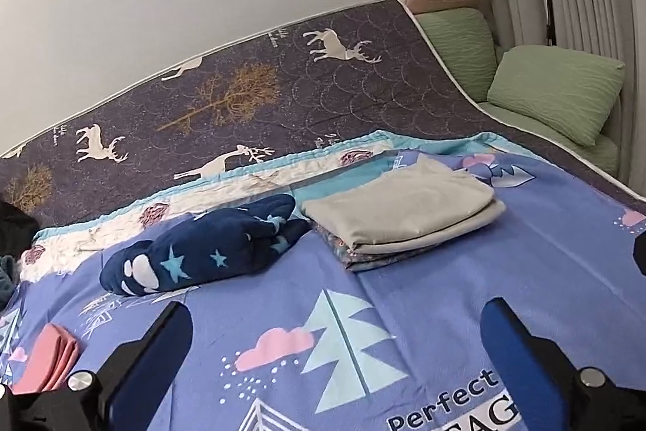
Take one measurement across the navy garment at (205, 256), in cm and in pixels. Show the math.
Physical size: about 9.8 cm
Edge pixels: (196, 217), (212, 282)
Size in the image = sqrt((212 - 196)^2 + (282 - 217)^2) = 67 px
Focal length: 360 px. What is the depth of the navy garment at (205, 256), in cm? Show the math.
Distance = focal length * physical size / size in the image = 360 * 9.8 / 67 = 52.7 cm
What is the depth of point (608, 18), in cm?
81.6
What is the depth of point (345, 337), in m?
0.349
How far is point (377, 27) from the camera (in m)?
1.265
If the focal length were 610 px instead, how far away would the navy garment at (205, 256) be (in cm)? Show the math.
Distance = focal length * physical size / size in the image = 610 * 9.8 / 67 = 89.2 cm
